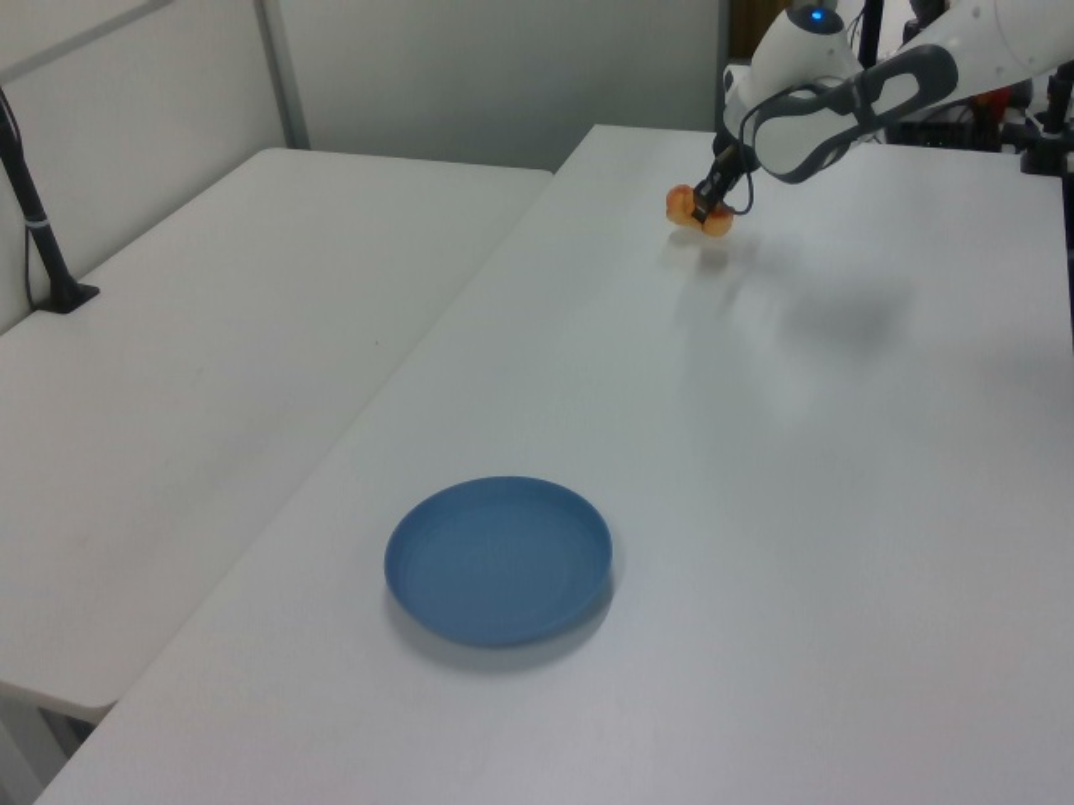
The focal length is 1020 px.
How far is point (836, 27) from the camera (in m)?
1.216
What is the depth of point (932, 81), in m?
1.060
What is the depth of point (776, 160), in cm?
120.5
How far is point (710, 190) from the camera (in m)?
1.423
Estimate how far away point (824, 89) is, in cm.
121.1
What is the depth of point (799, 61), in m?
1.227
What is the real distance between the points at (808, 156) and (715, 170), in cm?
23.8
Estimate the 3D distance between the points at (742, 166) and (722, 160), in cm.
2.9
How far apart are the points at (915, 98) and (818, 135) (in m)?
0.117
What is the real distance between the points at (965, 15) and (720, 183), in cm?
42.8
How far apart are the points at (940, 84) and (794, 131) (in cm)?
17.0
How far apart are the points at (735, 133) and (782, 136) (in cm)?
16.5
